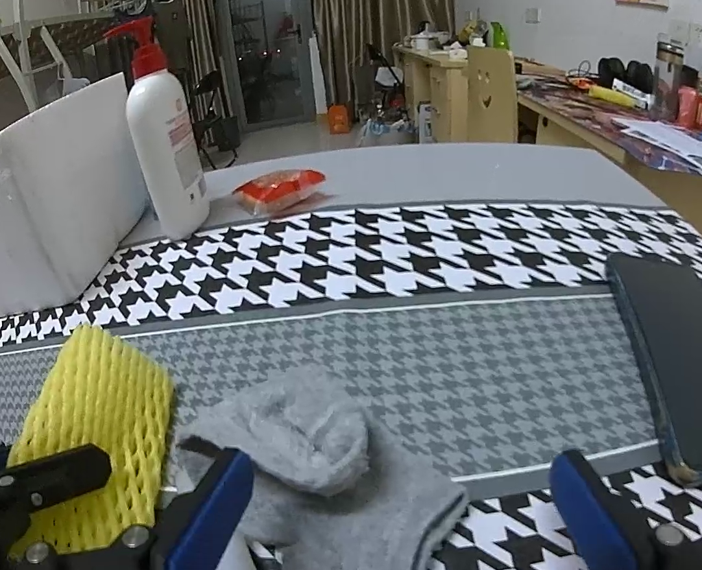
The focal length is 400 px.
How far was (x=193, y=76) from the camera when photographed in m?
3.183

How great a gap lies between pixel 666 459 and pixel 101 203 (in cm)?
44.3

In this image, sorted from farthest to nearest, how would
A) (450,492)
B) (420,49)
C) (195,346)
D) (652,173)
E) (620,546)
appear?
1. (420,49)
2. (652,173)
3. (195,346)
4. (450,492)
5. (620,546)

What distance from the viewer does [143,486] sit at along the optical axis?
0.445 ft

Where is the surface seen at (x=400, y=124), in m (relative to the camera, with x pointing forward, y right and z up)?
(2.291, 0.276, 0.989)

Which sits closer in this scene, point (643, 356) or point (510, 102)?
point (643, 356)

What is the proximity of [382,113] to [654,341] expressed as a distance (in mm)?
2588

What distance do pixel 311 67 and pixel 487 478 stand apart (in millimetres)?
3938

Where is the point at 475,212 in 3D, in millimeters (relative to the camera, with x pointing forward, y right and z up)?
(302, 97, 60)

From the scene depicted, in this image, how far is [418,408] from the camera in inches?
6.51

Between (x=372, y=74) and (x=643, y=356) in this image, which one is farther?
(x=372, y=74)

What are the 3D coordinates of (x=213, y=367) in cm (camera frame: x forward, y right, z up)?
(20.1, -7.5, -4.2)

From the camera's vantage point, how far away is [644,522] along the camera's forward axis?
0.184 feet

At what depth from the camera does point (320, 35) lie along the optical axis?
10.118 ft

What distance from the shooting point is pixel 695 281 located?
19.2 cm

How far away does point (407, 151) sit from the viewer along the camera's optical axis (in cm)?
43.4

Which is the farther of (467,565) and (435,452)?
(435,452)

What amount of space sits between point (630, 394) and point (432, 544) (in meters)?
0.122

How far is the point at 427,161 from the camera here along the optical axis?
40.4cm

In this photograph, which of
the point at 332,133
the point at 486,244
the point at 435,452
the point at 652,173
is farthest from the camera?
the point at 332,133

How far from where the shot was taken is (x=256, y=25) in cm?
314.6

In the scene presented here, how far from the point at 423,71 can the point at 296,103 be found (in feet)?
5.812

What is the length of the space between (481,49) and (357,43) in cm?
266.2
